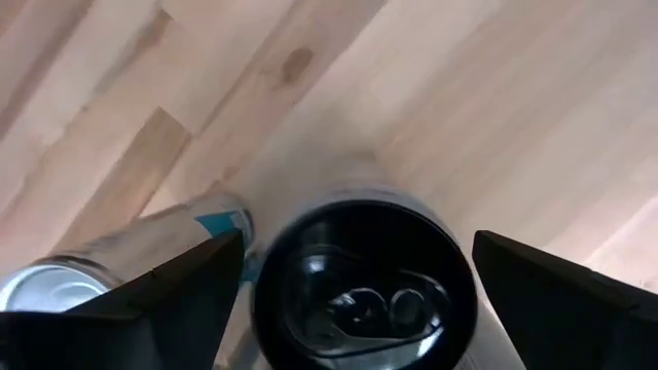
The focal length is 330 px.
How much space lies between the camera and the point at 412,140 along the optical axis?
8.92 inches

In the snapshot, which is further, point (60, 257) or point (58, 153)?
point (58, 153)

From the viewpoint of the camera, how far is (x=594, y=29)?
0.21 m

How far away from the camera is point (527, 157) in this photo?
224mm

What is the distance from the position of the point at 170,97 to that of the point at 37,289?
200 millimetres

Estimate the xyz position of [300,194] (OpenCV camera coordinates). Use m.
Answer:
(-0.024, 0.007, 0.236)

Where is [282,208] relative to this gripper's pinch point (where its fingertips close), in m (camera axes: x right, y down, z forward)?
(-0.048, -0.002, 0.129)

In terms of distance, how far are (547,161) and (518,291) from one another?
0.17 m

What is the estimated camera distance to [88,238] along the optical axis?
11.66 inches

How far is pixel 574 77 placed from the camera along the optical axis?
21.5 centimetres

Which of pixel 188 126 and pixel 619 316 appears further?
pixel 188 126

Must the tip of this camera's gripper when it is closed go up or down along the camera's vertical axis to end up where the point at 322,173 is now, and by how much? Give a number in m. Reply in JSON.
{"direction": "up", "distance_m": 0.027}

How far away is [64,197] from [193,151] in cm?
12.7

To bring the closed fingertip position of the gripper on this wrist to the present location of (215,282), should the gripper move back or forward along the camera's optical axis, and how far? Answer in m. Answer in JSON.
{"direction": "back", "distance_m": 0.025}

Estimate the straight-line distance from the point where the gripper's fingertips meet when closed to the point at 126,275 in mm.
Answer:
85

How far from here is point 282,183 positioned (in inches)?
9.26

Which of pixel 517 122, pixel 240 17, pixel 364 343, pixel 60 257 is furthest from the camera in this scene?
pixel 240 17

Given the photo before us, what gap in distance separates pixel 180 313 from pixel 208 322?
0.047 ft

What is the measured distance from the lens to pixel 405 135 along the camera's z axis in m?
0.23

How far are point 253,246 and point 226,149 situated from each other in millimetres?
88

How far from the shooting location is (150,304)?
0.198 ft

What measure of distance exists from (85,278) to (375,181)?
0.17m

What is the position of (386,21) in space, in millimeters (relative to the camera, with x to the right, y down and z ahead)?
(33, -106, 215)

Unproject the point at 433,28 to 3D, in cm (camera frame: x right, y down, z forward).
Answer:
(6.3, -10.1, 21.4)

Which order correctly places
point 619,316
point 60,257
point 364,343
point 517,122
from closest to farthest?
1. point 619,316
2. point 364,343
3. point 60,257
4. point 517,122

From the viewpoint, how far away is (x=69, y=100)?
0.28 m

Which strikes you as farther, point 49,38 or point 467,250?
point 49,38
